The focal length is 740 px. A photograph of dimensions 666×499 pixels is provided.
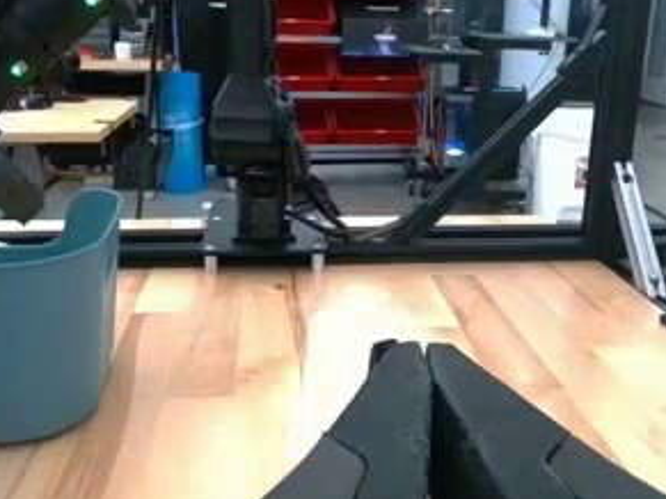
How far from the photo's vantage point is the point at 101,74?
4.190m

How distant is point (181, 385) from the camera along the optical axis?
52.0 centimetres

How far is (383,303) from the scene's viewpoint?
667mm

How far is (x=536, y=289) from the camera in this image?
0.710m

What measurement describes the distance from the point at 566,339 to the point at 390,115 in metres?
4.122

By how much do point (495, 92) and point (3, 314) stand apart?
12.440 ft

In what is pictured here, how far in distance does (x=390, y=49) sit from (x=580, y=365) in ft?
13.305

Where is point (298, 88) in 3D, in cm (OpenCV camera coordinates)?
(-20.4, -97.4, 450.6)

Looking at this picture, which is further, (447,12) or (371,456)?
(447,12)

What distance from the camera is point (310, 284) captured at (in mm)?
709

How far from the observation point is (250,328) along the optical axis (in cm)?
61.5

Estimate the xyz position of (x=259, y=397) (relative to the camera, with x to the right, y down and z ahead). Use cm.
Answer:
(-4.9, 10.1, 50.6)

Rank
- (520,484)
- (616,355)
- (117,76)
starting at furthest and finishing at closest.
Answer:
1. (117,76)
2. (616,355)
3. (520,484)

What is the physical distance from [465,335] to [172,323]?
0.243 meters

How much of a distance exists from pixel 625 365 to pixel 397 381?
0.518 m

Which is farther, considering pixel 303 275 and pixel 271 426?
pixel 303 275

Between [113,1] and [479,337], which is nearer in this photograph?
[113,1]

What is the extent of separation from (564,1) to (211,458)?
4300 millimetres

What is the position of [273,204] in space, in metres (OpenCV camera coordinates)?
(-0.059, -0.045, 0.753)

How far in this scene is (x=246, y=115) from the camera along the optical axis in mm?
704

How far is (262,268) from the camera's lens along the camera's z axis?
750 mm

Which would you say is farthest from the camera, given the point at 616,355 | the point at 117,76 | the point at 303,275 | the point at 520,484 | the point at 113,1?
the point at 117,76

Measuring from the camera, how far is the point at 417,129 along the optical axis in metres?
4.592
